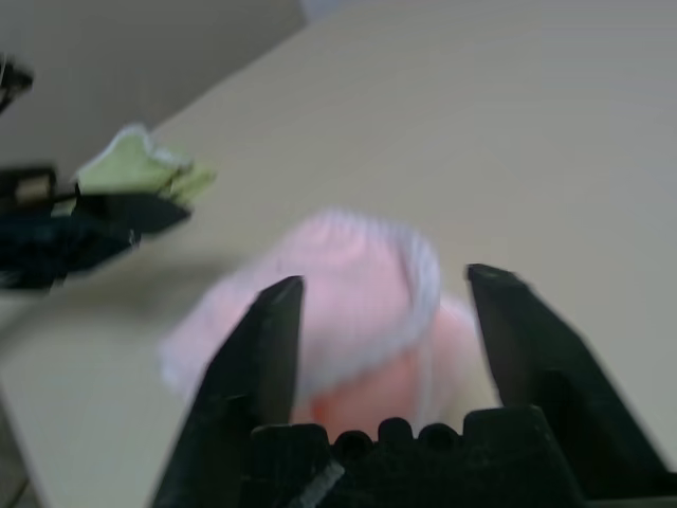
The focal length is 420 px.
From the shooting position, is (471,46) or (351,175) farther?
(471,46)

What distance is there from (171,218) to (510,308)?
0.191m

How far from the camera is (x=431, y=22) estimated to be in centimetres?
63.8

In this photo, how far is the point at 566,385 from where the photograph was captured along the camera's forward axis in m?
0.080

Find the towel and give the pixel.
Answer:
(350,306)

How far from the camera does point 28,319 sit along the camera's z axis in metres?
0.317

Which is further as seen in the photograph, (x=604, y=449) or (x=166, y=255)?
(x=166, y=255)

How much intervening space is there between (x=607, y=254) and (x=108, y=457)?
305 mm

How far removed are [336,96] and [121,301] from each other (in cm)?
33.9

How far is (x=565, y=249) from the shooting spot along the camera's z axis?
0.257m

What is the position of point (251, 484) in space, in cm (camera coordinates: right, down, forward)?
(-1.2, 3.4, 6.1)

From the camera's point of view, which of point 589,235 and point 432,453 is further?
point 589,235

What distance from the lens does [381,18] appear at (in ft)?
2.324

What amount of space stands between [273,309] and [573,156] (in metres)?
0.310

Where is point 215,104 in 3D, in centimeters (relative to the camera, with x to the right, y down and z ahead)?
(-16.2, -20.7, 57.2)

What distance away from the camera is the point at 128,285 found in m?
0.320

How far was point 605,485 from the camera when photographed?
0.068 metres

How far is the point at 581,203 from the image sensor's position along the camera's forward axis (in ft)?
0.930
